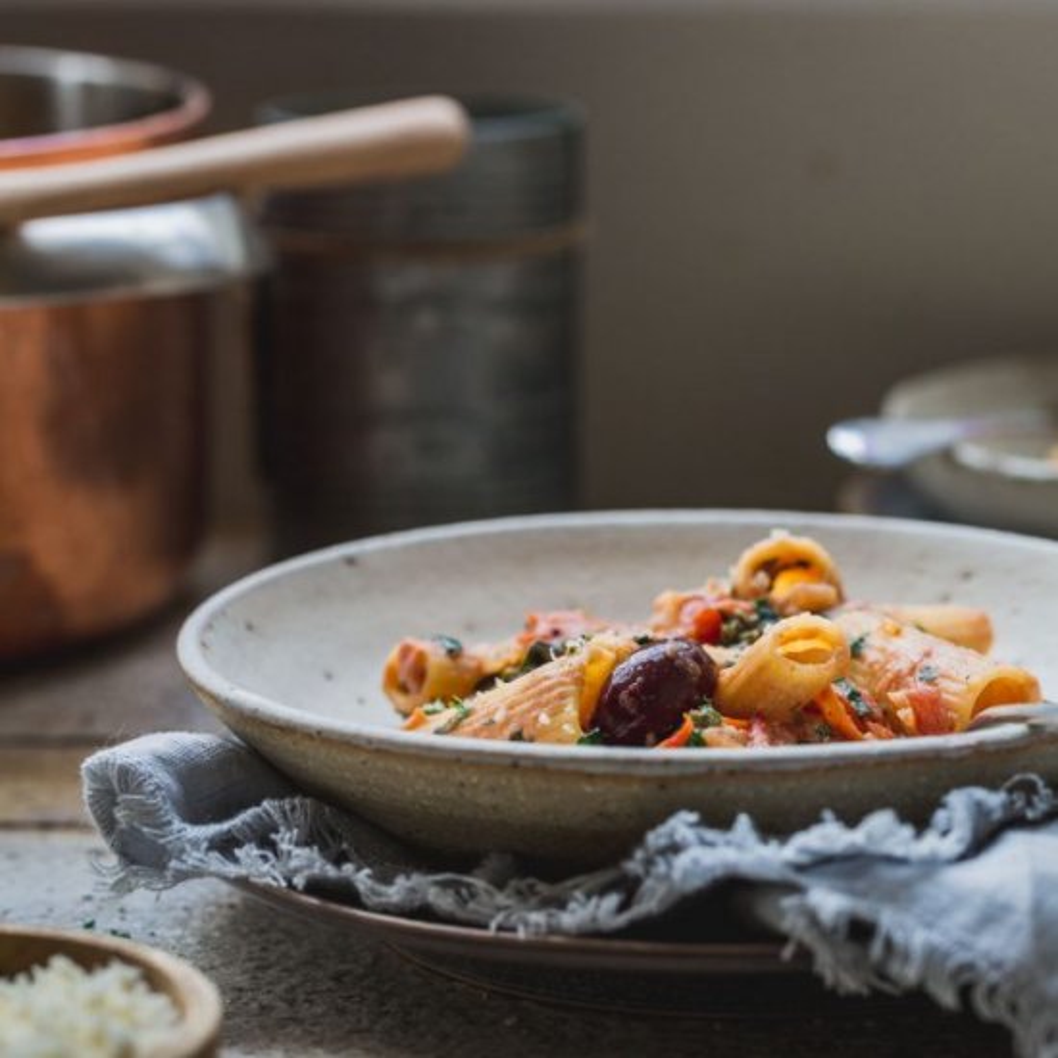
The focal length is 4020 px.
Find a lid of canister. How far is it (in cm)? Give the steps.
Position in the image: (460, 199)
Opposite edges: (264, 206), (579, 160)
Size in pixels = sqrt((579 - 264)**2 + (206 - 160)**2) = 318 px
True size ~ 10.0 cm
Depth = focal length * true size / size in pixels = 4020 * 10.0 / 318 = 126.4 cm
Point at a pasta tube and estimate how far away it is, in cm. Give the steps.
Position in the image: (533, 699)
Opposite edges: (410, 730), (635, 647)
Size in pixels = sqrt((635 - 410)**2 + (730 - 647)**2) = 240 px
True size ~ 5.0 cm
Depth = focal length * true size / size in pixels = 4020 * 5.0 / 240 = 83.8 cm
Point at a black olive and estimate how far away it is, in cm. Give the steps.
Position in the image: (653, 693)
Opposite edges: (601, 733), (705, 653)
Size in pixels = sqrt((705 - 601)**2 + (733 - 653)**2) = 131 px
True size ~ 2.7 cm
Depth = focal length * true size / size in pixels = 4020 * 2.7 / 131 = 82.9 cm
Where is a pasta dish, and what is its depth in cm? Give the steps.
Position in the image: (718, 666)
Opposite edges: (383, 683), (1024, 672)
Size in pixels = sqrt((1024 - 383)**2 + (683 - 672)**2) = 641 px
True size ~ 13.7 cm
Depth = focal length * true size / size in pixels = 4020 * 13.7 / 641 = 85.9 cm
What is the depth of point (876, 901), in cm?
77.7
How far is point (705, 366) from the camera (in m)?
1.41
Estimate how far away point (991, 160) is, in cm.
137.2
